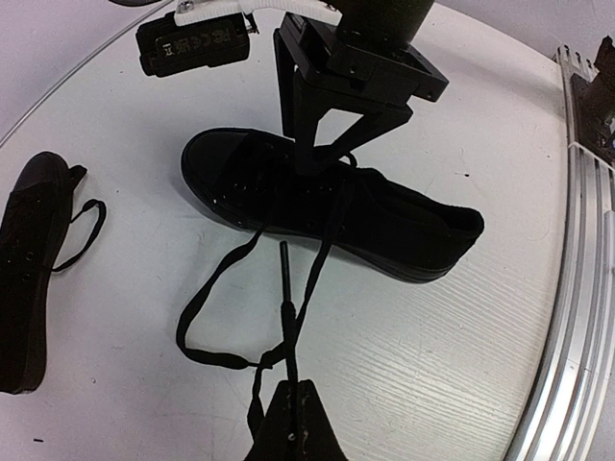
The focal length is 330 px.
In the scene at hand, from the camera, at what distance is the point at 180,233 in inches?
10.98

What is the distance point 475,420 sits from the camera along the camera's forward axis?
0.21 m

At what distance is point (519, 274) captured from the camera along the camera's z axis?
10.28 inches

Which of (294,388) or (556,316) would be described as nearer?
(294,388)

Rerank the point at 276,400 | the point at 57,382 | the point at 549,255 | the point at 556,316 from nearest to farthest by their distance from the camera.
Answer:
the point at 276,400, the point at 57,382, the point at 556,316, the point at 549,255

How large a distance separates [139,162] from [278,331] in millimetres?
224

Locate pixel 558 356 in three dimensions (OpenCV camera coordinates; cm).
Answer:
(23.5, 11.9, 21.4)

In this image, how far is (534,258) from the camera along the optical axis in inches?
10.55

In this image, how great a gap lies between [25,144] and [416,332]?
52.6 cm

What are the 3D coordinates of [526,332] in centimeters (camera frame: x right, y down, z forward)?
(20.5, 9.8, 23.6)

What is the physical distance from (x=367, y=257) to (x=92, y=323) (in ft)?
0.80

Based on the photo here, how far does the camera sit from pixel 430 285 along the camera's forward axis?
0.26 m

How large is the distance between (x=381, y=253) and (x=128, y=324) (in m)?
0.21

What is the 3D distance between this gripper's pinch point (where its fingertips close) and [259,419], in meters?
0.15

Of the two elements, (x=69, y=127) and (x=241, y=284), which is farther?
(x=69, y=127)

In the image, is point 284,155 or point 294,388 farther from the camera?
point 284,155

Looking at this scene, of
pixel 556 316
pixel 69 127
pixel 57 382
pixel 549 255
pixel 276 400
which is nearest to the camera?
pixel 276 400

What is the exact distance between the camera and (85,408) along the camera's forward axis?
0.21 meters

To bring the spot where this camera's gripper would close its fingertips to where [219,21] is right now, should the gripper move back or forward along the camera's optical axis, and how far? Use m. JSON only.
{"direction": "forward", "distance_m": 0.027}

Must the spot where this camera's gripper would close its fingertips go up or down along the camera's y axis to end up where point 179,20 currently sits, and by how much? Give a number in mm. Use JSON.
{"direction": "up", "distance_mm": 138}

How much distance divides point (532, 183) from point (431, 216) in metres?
0.20

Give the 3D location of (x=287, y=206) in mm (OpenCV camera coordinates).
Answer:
(-8, -13, 243)

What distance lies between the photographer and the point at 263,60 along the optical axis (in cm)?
38.9

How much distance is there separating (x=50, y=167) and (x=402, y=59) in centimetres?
33.5

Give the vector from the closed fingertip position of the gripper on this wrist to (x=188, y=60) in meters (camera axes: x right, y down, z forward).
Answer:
(-0.051, -0.127, 0.037)

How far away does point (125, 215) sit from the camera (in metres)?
0.29

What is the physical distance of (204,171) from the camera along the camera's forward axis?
25.5cm
